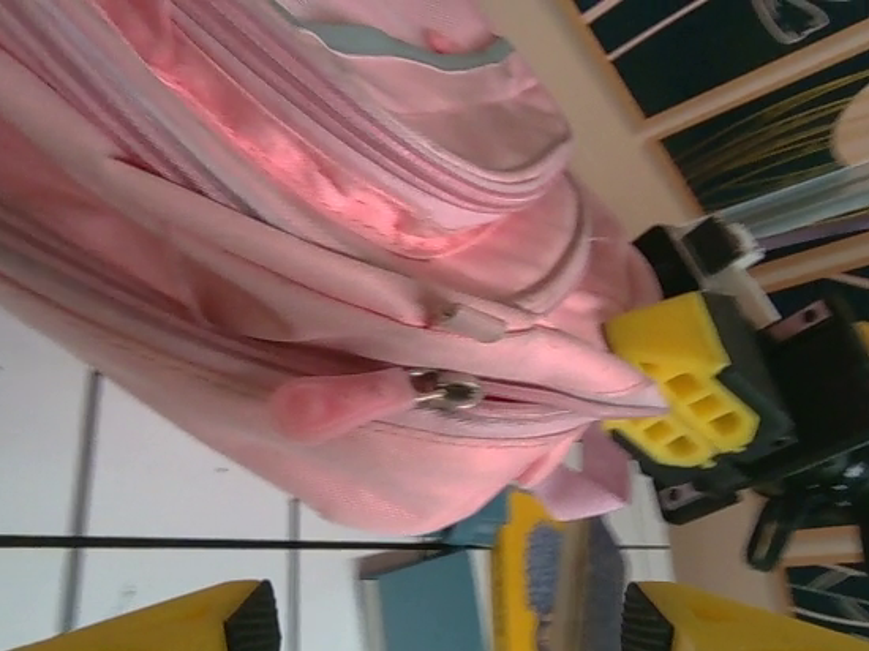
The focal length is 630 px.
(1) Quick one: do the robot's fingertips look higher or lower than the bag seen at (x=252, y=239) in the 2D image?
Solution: The robot's fingertips are lower in the 2D image.
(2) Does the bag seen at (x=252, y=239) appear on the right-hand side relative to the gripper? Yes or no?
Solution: no
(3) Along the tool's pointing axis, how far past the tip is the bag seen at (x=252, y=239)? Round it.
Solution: 5 centimetres from the fingertips.
